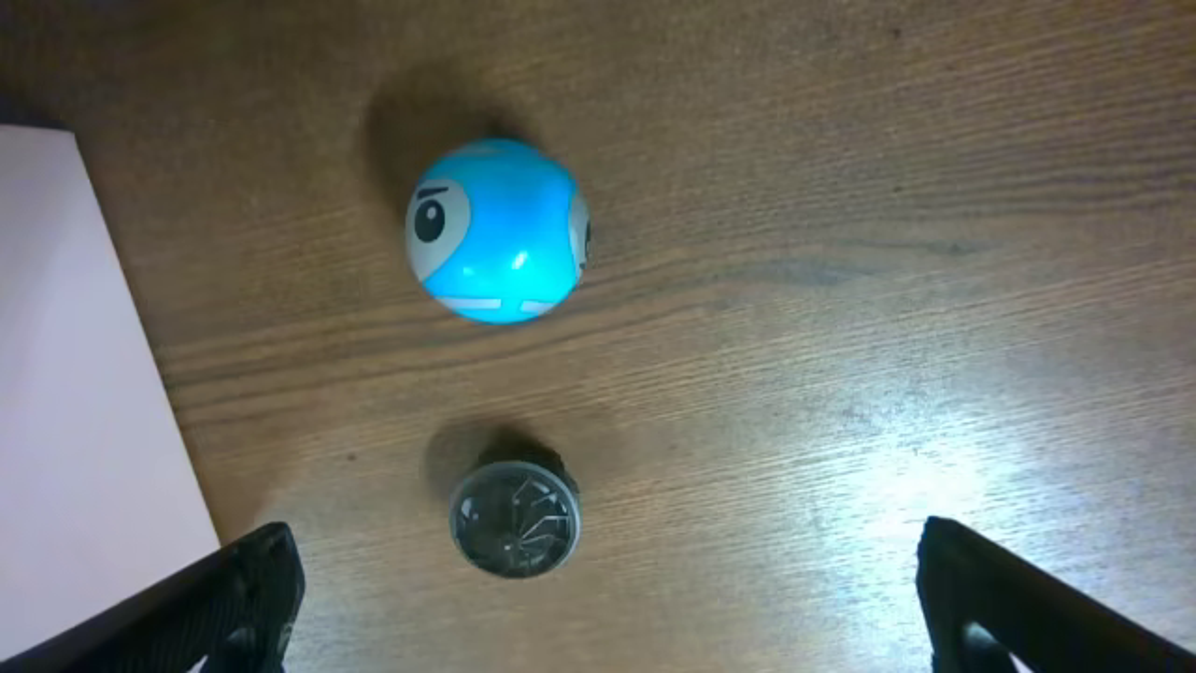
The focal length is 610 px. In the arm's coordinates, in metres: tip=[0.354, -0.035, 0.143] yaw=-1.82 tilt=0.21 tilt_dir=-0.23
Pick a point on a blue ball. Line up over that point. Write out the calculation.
Blue ball: pixel (496, 208)
Spot straight below the gripper: (596, 336)
Error right in the picture ≈ -0.030 m
Error up in the picture ≈ 0.051 m
Picture right, in the arm's axes = (cos(yaw), sin(yaw)) = (cos(-1.82), sin(-1.82)) = (-0.247, -0.969)
Picture up, in the arm's axes = (-sin(yaw), cos(yaw)) = (0.969, -0.247)
Move = error right × picture right + error up × picture up = -0.030 × (-0.247, -0.969) + 0.051 × (0.969, -0.247) = (0.057, 0.016) m
Goal = tip + move = (0.354, -0.035) + (0.057, 0.016) = (0.411, -0.019) m
Length of the move = √(0.057² + 0.016²) = 0.059 m
Lined up to begin with (within 0.02 m)? 0.059 ≥ 0.02, so no
